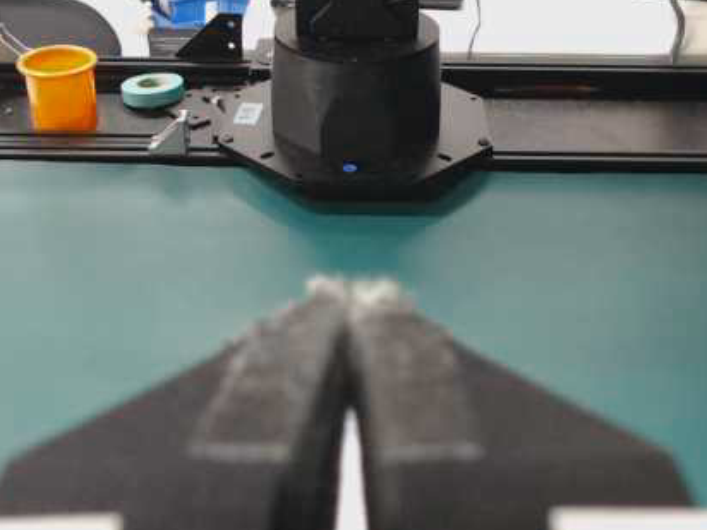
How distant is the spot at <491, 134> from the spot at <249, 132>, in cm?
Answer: 20
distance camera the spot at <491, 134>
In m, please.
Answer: 0.91
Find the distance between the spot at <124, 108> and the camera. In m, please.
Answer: 0.95
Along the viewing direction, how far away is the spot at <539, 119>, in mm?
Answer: 938
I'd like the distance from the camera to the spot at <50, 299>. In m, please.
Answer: 0.70
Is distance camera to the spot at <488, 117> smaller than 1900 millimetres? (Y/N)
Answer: Y
